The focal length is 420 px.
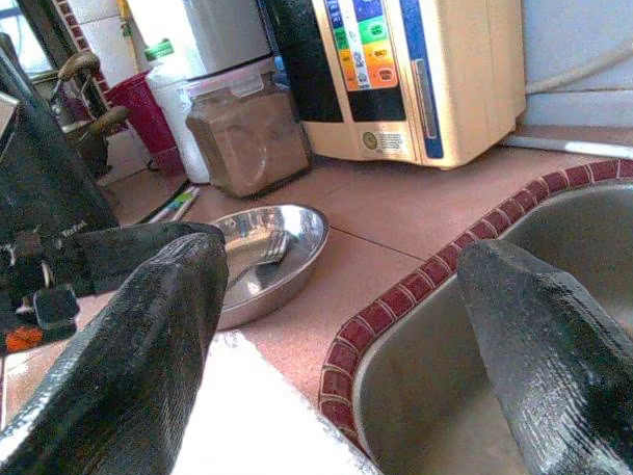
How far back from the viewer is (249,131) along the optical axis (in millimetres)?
472

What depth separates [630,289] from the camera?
1.171 ft

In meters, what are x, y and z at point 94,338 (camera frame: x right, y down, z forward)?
(-0.033, 0.015, 0.061)

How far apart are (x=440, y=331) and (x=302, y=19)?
0.331 metres

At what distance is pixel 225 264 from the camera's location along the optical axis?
10.5 centimetres

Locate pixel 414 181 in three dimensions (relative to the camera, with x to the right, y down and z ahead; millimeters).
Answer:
(100, -58, 427)

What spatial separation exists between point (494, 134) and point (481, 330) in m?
0.348

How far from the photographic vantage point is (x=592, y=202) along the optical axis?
346 millimetres

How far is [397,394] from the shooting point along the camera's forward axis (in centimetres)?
28.3

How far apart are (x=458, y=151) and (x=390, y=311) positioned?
6.85 inches

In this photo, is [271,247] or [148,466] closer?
[148,466]

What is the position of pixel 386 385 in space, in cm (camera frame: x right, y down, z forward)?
(4.5, 9.6, 27.0)

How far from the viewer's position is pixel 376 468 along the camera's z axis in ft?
0.478

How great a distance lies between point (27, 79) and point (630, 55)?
0.571 m

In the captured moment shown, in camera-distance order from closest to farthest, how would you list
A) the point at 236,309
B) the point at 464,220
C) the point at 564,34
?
the point at 236,309 < the point at 464,220 < the point at 564,34

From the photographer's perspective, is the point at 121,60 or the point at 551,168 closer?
the point at 551,168

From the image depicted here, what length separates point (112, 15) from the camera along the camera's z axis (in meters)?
0.736

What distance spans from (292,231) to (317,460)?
0.249 meters

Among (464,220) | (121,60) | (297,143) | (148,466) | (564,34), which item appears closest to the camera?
(148,466)

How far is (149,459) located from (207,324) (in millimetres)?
28

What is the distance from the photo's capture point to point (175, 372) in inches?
2.73

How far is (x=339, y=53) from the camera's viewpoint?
1.326 feet

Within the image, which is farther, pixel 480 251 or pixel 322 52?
pixel 322 52
